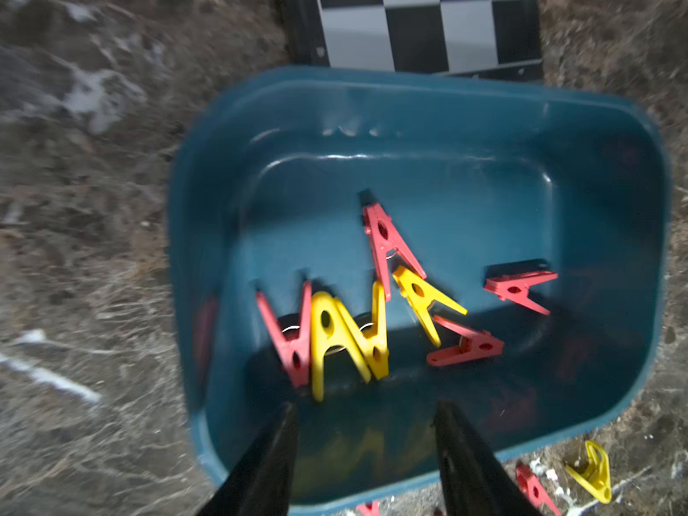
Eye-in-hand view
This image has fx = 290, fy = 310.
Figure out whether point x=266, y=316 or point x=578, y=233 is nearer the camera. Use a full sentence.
Comparing how far point x=578, y=233 and point x=266, y=316 are from the camera, the nearer is point x=266, y=316.
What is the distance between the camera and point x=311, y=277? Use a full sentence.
The distance from the camera to point x=311, y=277 is 6.9 inches.
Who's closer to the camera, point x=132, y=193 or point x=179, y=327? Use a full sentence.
Of point x=132, y=193 and point x=179, y=327, the camera is closer to point x=179, y=327.
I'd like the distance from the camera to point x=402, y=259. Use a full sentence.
Point x=402, y=259 lies at roughly 7.2 inches from the camera.
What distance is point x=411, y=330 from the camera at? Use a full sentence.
By my estimate, point x=411, y=330 is 7.6 inches from the camera.
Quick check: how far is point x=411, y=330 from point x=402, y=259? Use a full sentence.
The distance from point x=411, y=330 to point x=402, y=259 is 1.8 inches.
